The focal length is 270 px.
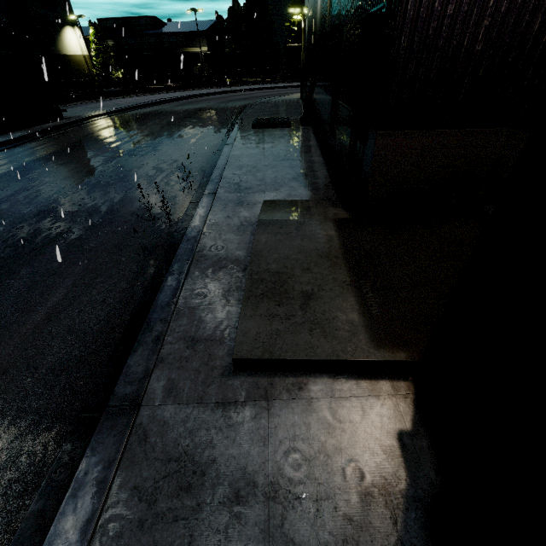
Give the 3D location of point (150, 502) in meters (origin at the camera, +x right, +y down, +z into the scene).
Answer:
(-0.93, 1.76, 2.08)

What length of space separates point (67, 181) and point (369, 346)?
1077 cm

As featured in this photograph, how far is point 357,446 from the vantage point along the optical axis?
2342mm

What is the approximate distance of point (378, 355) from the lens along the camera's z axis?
9.15 feet

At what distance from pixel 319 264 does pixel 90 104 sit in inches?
1420

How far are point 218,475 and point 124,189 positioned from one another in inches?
332

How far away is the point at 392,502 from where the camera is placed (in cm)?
204

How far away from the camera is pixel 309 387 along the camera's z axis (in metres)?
2.78

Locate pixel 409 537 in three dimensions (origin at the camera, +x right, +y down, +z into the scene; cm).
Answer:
(95, 183, 189)

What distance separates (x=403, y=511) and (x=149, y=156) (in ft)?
42.5

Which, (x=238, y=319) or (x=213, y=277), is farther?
(x=213, y=277)

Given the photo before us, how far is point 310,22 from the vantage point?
1606 cm

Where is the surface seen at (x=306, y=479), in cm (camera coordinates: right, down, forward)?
(27, 164, 217)

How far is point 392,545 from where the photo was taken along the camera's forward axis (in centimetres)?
186

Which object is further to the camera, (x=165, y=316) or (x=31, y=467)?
(x=165, y=316)

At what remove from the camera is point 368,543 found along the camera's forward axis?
1.87 m

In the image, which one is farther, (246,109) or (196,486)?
(246,109)

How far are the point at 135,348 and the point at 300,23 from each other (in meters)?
64.1

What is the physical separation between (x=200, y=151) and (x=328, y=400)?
38.6ft

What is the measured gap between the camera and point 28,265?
5195 millimetres

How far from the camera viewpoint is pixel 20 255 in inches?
216

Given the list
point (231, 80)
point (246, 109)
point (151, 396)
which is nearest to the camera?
point (151, 396)

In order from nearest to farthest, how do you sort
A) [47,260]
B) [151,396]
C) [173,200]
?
[151,396]
[47,260]
[173,200]
